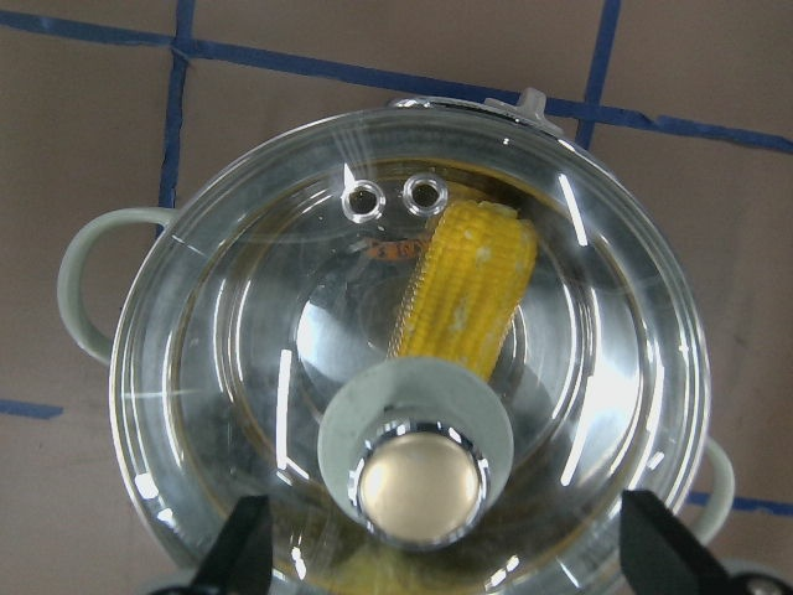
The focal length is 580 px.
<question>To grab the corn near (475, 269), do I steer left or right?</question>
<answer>right</answer>
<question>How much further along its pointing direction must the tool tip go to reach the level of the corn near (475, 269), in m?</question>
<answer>around 0.108 m</answer>
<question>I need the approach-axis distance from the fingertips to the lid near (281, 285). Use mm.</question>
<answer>around 153 mm</answer>
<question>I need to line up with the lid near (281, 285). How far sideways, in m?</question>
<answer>left: 0.075 m</answer>
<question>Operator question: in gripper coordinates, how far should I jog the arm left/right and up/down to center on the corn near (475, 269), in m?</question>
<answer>right: 0.022 m, then up: 0.059 m</answer>
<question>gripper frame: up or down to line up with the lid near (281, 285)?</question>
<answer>up</answer>
